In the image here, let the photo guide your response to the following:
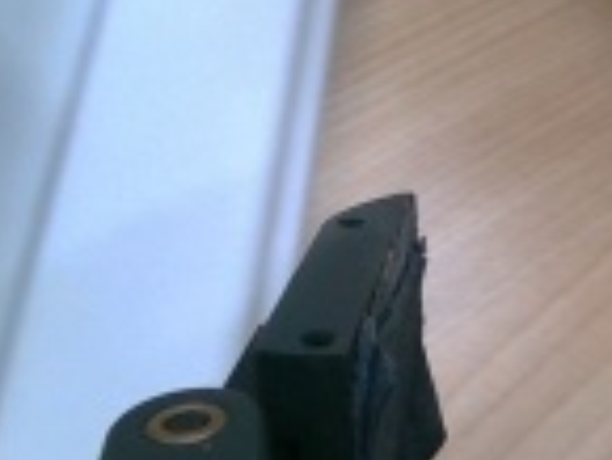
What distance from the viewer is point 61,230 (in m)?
0.165

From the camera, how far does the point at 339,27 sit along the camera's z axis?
0.677 feet

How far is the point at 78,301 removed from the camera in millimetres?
160

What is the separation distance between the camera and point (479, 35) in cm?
20.7

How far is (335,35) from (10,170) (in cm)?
7.2

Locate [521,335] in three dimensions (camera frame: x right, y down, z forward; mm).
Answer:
(43, 21, 179)

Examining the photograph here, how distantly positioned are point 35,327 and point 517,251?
90mm

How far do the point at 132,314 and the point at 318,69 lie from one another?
0.199 ft

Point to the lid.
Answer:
(35, 69)

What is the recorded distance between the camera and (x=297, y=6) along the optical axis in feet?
0.595

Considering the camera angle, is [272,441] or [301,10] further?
[301,10]

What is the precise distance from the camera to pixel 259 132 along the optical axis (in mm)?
171

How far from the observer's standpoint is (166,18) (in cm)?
17.9

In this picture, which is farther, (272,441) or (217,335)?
(217,335)

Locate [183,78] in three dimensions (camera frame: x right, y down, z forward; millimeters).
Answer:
(-21, -27, 175)

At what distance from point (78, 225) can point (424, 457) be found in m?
0.087

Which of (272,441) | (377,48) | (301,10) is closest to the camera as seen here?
(272,441)

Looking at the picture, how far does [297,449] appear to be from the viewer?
0.078 m
